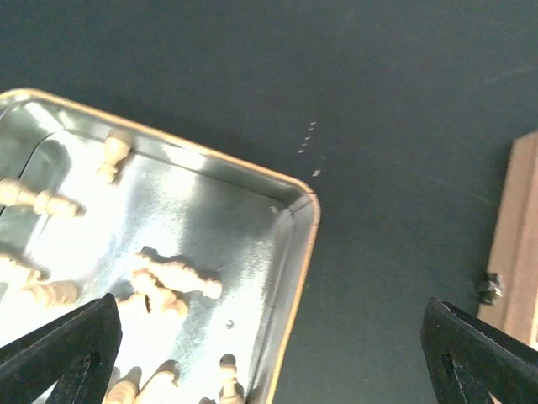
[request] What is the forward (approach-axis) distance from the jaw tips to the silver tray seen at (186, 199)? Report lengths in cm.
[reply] The silver tray seen at (186, 199) is 13.3 centimetres ahead.
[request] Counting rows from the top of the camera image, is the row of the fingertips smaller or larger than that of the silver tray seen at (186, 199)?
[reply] The row number is larger for the fingertips.
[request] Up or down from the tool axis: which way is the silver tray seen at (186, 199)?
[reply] For pointing at the silver tray seen at (186, 199), the required vertical shift in the end effector's frame is down.
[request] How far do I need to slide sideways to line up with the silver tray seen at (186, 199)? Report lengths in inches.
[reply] Around 2.4 inches left.
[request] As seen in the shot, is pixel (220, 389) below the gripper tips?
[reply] Yes.
